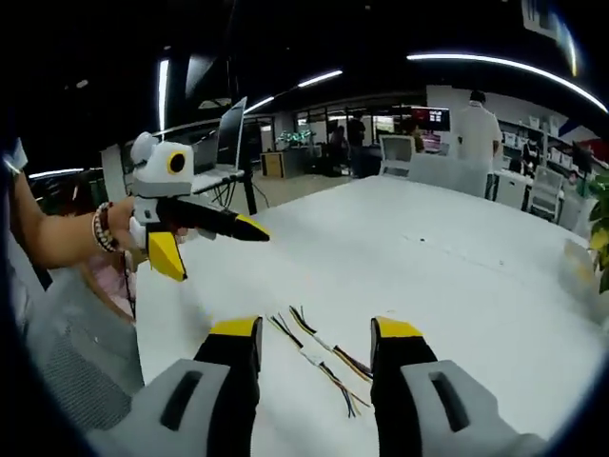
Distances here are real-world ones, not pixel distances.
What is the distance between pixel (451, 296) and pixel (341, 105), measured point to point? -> approx. 6.12 m
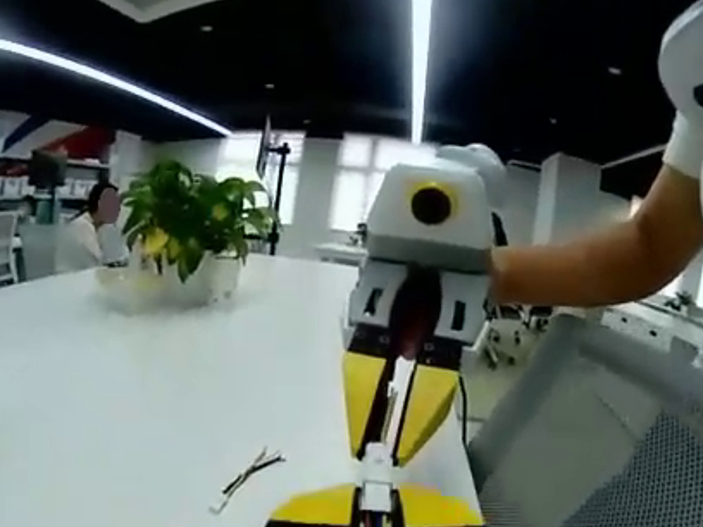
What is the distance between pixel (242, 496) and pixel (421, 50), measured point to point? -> approx. 3.25 m
